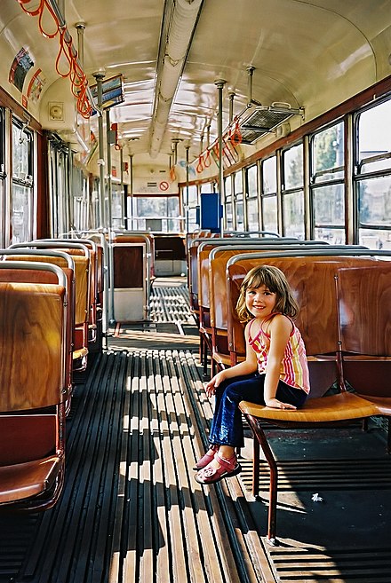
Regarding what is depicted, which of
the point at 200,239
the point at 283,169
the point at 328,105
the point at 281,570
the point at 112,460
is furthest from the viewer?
the point at 283,169

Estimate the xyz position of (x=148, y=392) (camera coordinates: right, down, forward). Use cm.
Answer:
(-30, 64, 424)

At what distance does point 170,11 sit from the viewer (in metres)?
5.49

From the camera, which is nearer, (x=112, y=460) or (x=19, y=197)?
(x=112, y=460)

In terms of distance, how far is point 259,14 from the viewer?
5.61 metres

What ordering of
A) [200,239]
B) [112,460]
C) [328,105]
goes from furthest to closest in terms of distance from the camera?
1. [328,105]
2. [200,239]
3. [112,460]

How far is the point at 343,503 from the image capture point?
257 cm

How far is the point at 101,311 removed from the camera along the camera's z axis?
211 inches

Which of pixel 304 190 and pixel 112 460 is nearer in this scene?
pixel 112 460

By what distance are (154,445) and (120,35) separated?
447 centimetres

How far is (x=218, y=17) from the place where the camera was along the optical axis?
19.0 feet

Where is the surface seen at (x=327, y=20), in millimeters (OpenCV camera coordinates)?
(1068, -2193, 5402)

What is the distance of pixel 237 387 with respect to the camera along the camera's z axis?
2.53m

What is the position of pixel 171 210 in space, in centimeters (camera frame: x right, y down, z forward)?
(-62, -212, 1752)

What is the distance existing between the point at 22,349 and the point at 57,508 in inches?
31.5

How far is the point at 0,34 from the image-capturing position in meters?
5.00

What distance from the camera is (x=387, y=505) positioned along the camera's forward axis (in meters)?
2.56

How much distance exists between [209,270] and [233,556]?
1994 mm

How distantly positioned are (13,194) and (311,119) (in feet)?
10.4

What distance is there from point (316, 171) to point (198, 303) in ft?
9.30

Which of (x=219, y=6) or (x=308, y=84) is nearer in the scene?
(x=219, y=6)

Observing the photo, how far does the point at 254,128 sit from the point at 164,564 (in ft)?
23.7

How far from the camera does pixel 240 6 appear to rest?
548cm
